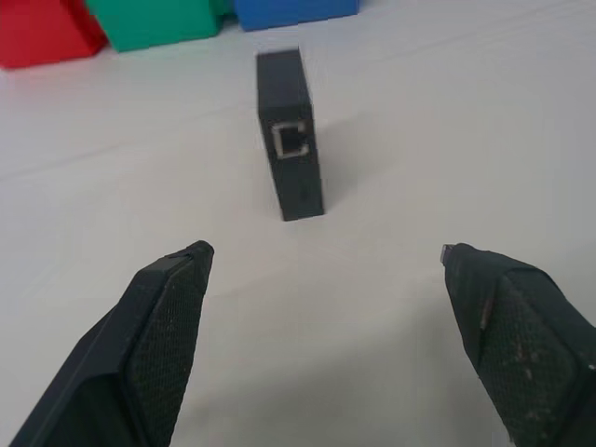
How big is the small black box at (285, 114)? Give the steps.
Real size ≈ 7.1 cm
Endpoints: (277, 52), (300, 218)
Size in pixels = √((300 - 277)² + (218 - 52)²) = 168 px
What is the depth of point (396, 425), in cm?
8.3
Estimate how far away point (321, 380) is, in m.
0.096
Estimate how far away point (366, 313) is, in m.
0.115
